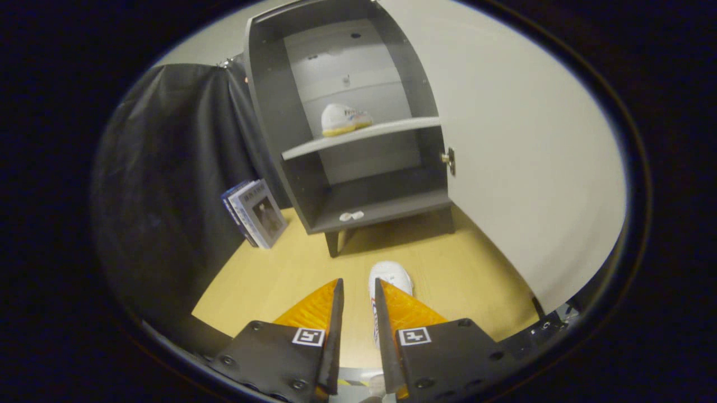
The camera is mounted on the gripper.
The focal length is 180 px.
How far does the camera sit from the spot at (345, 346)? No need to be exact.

26 cm.

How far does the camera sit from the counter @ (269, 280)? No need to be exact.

45 cm.

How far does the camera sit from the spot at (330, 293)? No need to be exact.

11 cm.

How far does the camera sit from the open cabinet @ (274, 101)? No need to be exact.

31 cm.

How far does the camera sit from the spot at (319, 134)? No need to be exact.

55 cm.

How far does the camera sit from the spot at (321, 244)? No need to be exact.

55 cm.

